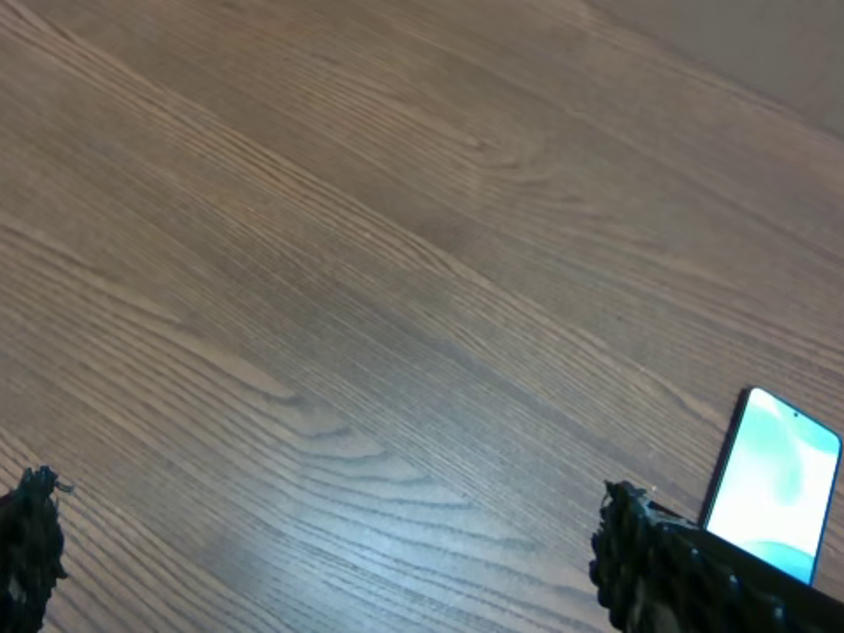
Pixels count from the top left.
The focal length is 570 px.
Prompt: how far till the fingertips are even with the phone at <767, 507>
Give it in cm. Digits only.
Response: 22.6

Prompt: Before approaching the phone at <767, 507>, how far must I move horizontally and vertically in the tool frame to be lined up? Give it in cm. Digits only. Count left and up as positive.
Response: (-30.1, -22.0)

